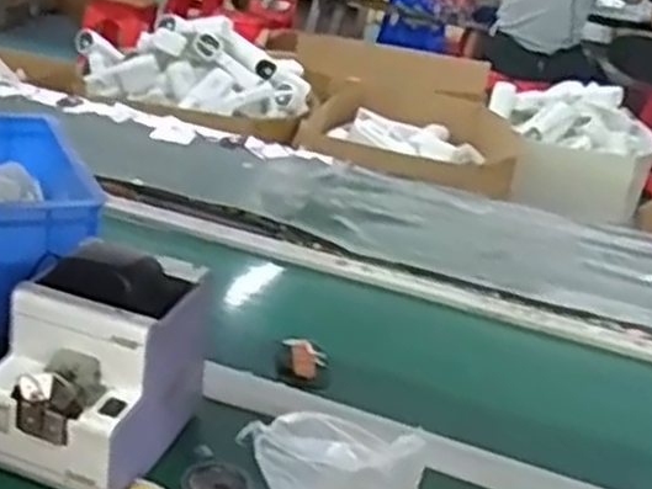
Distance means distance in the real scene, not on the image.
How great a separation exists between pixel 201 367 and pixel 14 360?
7.10 inches

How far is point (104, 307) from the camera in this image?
724mm

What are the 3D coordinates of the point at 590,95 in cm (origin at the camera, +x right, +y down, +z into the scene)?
(72.2, -41.4, 277.6)

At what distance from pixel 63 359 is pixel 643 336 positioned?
2.242 ft

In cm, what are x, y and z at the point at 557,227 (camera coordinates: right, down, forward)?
(33.5, -2.6, 147.5)

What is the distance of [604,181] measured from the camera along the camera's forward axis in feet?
8.316

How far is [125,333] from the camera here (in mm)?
712

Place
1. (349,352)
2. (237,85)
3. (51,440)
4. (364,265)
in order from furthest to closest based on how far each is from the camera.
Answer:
1. (237,85)
2. (364,265)
3. (349,352)
4. (51,440)

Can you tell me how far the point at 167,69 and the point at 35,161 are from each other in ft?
4.000

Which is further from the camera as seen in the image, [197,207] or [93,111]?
[93,111]

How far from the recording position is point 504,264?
1.288 meters

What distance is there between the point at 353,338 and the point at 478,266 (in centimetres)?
34.0

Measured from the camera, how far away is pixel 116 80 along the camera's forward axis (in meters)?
2.273

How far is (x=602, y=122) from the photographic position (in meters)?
2.649

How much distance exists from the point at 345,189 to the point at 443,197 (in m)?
0.161

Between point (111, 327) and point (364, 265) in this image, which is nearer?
point (111, 327)

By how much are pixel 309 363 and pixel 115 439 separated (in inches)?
11.67

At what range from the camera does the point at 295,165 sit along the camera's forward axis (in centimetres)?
157.4

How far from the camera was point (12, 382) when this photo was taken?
0.702 meters

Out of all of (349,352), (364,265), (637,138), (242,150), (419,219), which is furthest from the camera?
(637,138)

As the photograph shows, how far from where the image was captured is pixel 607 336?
1.114 m

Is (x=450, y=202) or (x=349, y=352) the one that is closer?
(x=349, y=352)

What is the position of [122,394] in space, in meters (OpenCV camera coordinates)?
(-0.154, 0.114, 0.716)
